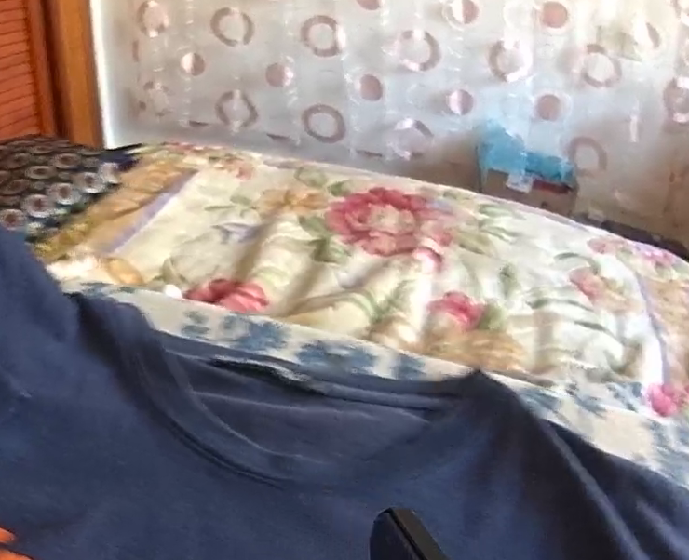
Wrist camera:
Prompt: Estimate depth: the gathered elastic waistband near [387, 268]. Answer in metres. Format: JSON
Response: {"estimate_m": null}

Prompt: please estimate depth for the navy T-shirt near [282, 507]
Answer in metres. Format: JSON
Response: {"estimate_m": 0.210}

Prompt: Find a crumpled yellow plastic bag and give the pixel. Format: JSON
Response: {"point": null}

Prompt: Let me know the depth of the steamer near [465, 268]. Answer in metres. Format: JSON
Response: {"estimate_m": null}

